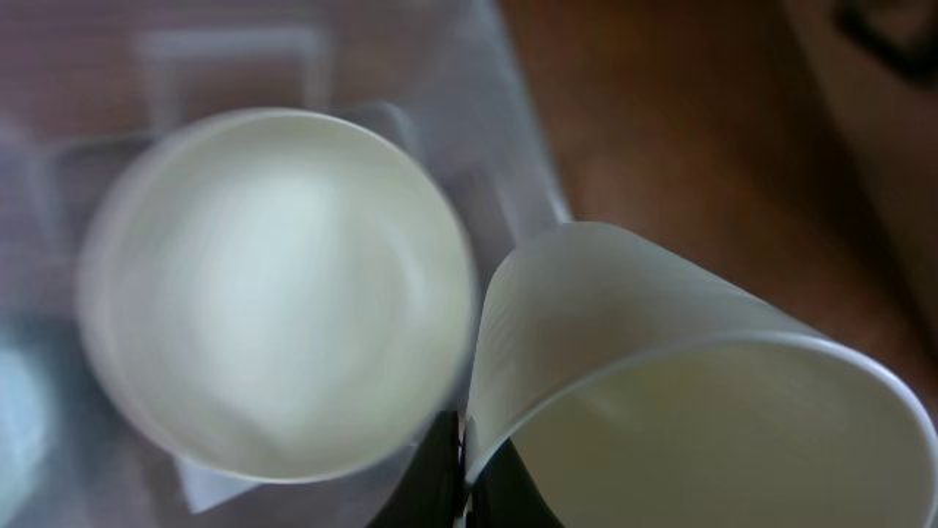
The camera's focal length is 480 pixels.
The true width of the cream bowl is 20.4 centimeters.
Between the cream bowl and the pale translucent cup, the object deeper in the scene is the cream bowl.
